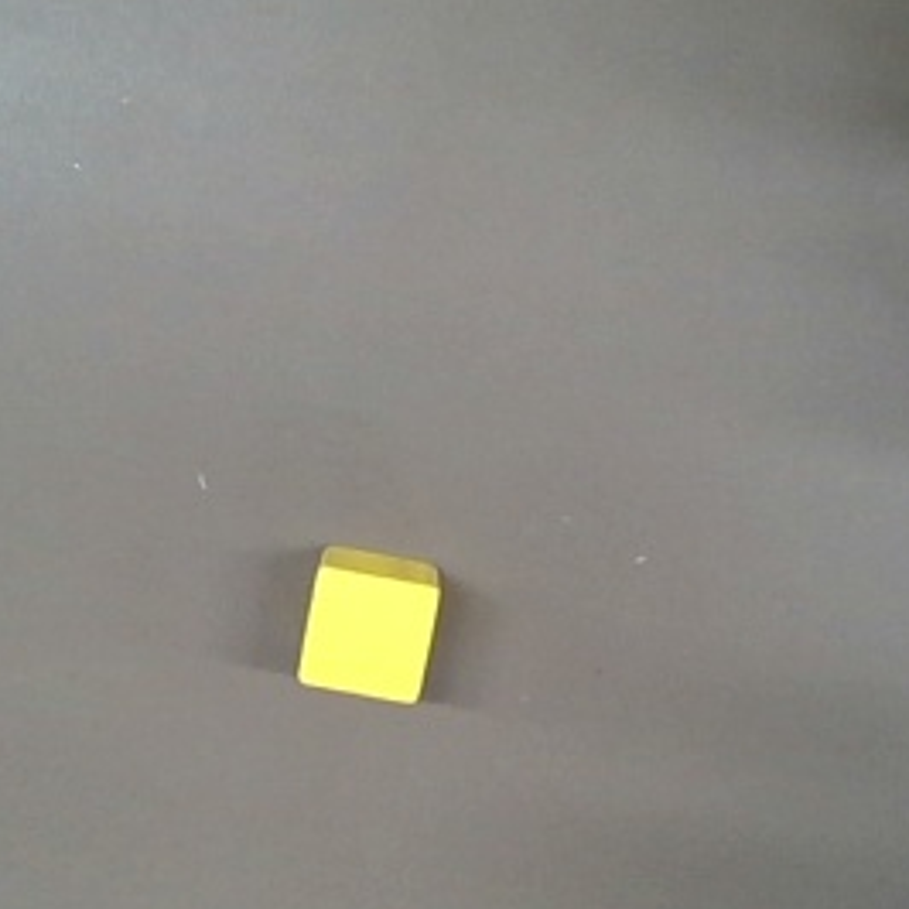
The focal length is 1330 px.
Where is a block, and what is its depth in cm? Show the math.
Pixel: (374, 623)
Opposite edges: (304, 612), (435, 637)
Span in the image = sqrt((435 - 304)^2 + (637 - 612)^2) = 133 px
True span ≈ 5.3 cm
Depth = focal length * true span / span in the image = 1330 * 5.3 / 133 = 53.0 cm
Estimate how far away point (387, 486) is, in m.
0.574
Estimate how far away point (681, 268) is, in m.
0.555
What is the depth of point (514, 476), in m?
0.570
